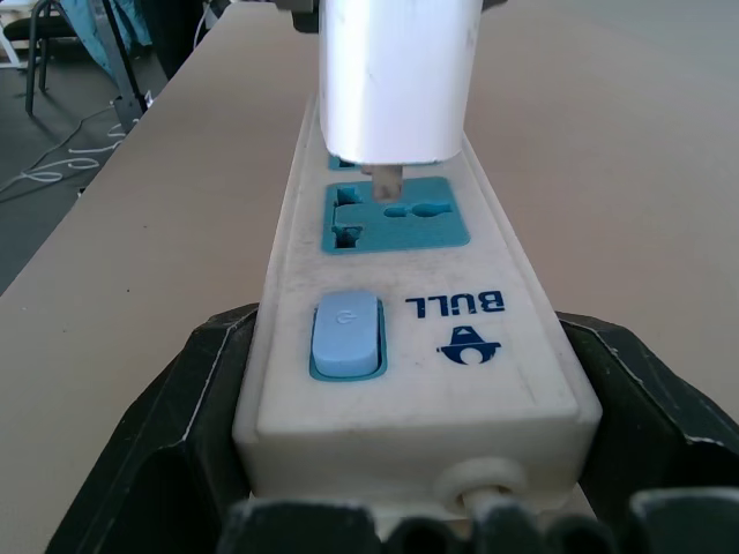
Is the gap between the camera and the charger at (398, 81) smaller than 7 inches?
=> yes
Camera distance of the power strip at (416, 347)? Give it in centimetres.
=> The depth is 7.6 centimetres.
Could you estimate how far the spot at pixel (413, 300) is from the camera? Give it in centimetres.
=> Somewhere near 8.5 centimetres.
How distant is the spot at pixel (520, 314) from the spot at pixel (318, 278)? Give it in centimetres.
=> Close to 3.9 centimetres.
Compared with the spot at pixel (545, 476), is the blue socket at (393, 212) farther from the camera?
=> yes
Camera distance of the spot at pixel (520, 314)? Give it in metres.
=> That's 0.080 metres.
